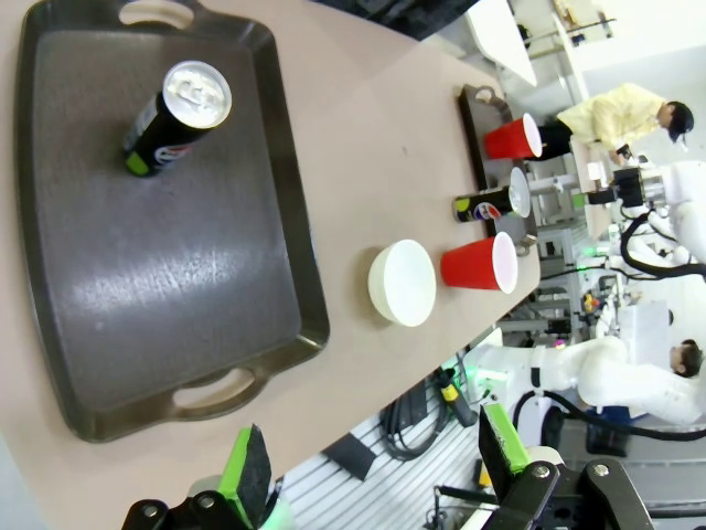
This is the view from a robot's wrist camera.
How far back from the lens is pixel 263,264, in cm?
43.6 centimetres
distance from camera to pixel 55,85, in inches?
10.3 inches
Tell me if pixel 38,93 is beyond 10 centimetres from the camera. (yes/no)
yes
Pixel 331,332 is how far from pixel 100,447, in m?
0.304 metres
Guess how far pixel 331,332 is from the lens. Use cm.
50.1 centimetres
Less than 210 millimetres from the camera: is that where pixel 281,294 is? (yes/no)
no
